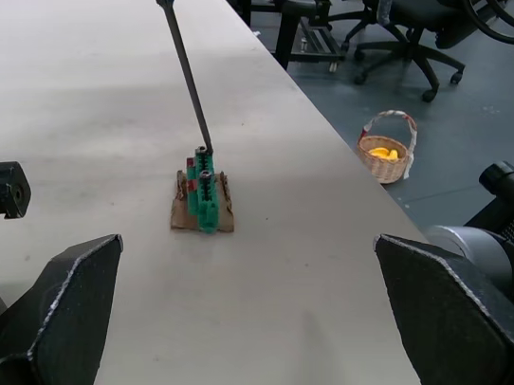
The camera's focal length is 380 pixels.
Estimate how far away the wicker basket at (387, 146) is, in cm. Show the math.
Actual size ~ 18.6 cm
Edge pixels: (357, 142), (413, 150)
Size in the image = sqrt((413 - 357)**2 + (150 - 142)**2) = 57 px
Depth = focal length * actual size / size in the image = 380 * 18.6 / 57 = 124.0 cm
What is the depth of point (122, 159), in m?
0.199
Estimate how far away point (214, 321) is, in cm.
13.0
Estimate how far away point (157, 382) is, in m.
0.115
